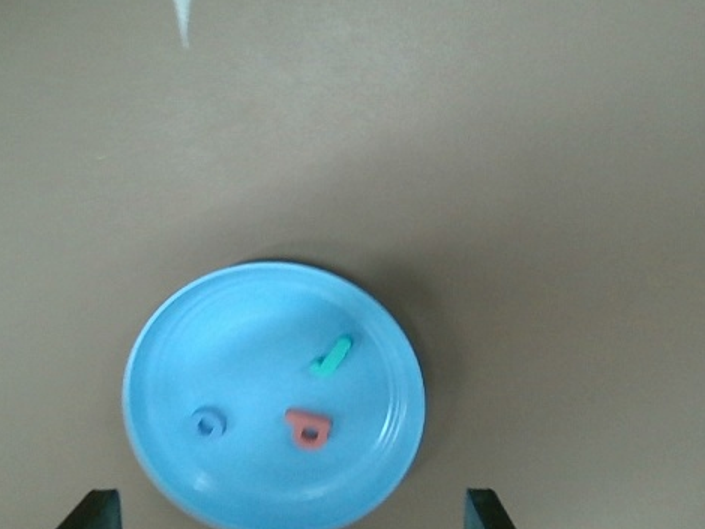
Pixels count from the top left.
### distance from camera to the surface at (521, 219), in m? Tell me briefly.
About 0.376 m.

### How far is the surface at (551, 132) located from the surface at (434, 417), in m? Tell me briefly.
roughly 0.203 m

### Where in the image do you see a blue plate, and how far from the camera (in m)? It may not be in the frame, in which case answer "None".
(239, 351), 0.385 m

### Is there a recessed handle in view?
no

### Locate the pink letter with one point. It may not be in the frame, in which case answer "None".
(309, 430)

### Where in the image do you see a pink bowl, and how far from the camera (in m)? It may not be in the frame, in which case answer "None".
None

